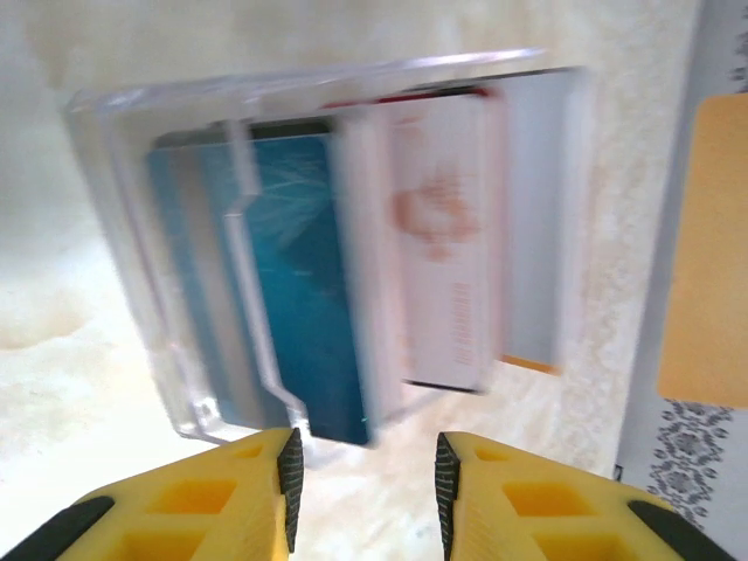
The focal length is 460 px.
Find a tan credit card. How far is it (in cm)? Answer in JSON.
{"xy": [705, 351], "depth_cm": 12.8}
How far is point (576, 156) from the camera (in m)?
0.133
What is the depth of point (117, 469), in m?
0.137
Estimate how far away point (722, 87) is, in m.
0.499
